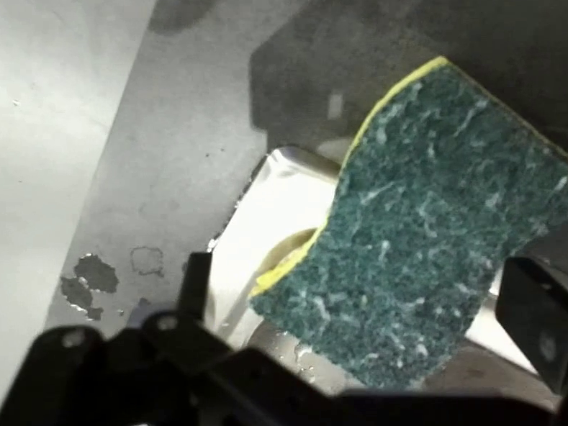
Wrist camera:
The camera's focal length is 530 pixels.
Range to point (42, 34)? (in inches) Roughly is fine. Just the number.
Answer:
43
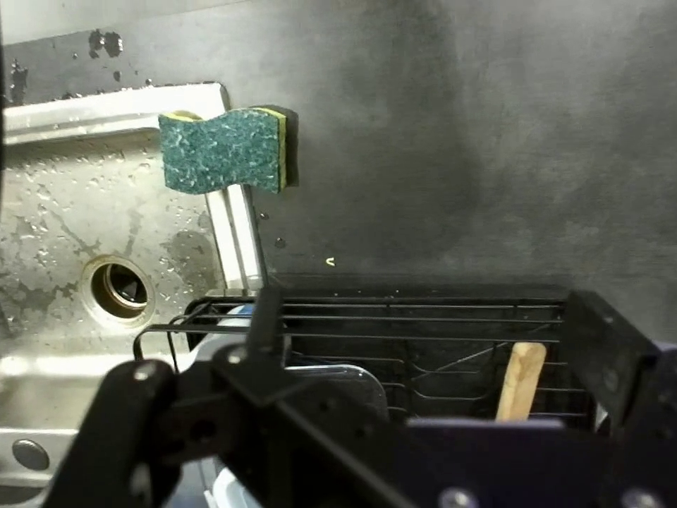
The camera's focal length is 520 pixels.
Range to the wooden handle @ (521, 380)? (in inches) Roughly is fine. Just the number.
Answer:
17
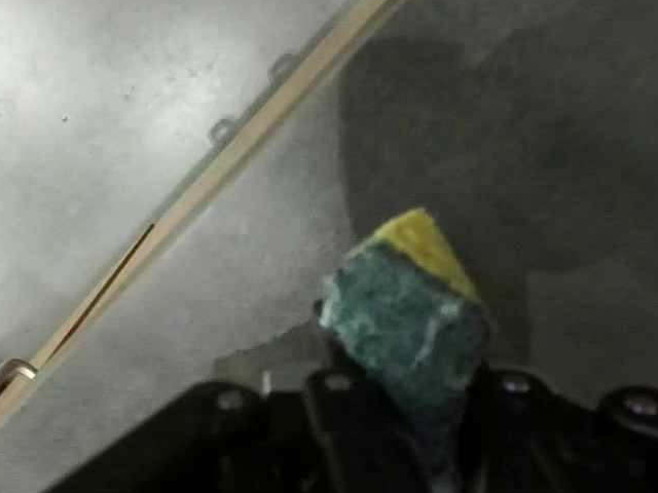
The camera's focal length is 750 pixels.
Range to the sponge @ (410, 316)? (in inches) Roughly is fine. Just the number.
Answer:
5
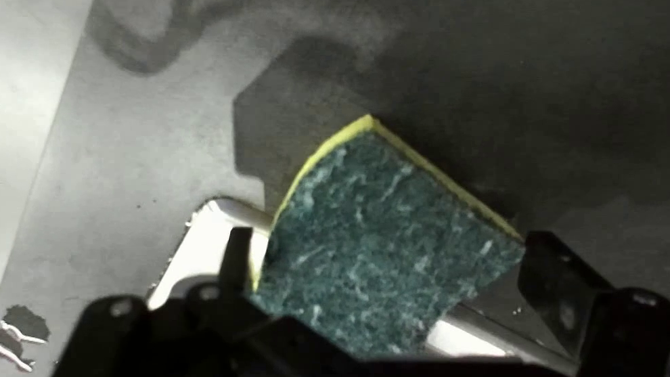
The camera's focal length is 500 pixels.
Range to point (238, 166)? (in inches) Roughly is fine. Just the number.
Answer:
7
